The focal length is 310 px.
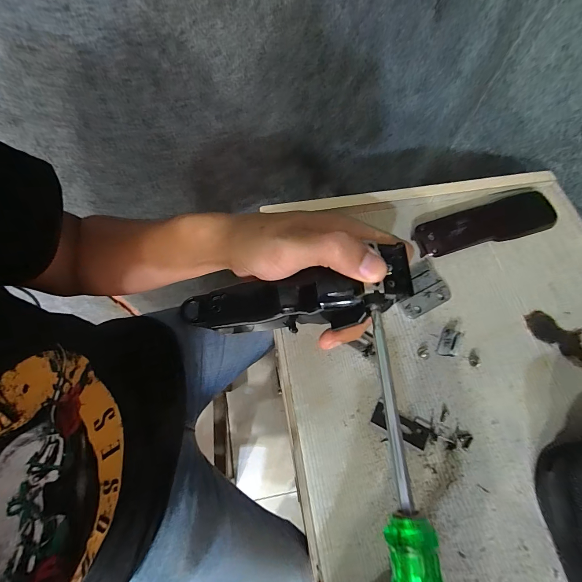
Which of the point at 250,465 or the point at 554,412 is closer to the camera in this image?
the point at 554,412

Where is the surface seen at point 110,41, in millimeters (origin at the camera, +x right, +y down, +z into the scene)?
(-194, -268, 335)

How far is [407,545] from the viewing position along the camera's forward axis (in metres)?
0.129

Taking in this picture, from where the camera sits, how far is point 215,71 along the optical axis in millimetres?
384

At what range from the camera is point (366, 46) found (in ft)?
1.299

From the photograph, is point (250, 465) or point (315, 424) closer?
point (315, 424)

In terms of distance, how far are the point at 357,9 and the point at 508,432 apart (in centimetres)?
45.0

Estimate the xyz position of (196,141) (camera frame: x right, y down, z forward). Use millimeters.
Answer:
(-142, -225, 470)

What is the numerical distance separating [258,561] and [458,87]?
774 mm

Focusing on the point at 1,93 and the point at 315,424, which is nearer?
the point at 315,424

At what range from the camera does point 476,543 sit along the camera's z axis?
19.9 centimetres

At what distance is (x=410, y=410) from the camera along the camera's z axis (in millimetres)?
231

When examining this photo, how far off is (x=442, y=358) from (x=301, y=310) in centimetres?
12.4

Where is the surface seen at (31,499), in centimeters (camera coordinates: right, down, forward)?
(-21.7, 17.5, 26.1)

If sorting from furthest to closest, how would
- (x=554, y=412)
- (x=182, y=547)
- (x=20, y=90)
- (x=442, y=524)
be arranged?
(x=182, y=547), (x=20, y=90), (x=554, y=412), (x=442, y=524)

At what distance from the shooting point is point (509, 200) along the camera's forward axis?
0.296 m

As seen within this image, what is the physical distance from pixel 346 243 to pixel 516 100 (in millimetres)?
382

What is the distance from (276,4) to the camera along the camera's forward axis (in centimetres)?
33.6

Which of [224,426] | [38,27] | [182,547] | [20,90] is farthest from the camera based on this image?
[224,426]

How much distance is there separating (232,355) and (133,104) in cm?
42.3

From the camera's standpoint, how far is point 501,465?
0.216m

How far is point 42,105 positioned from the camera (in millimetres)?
379

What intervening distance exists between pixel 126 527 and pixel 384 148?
700 millimetres
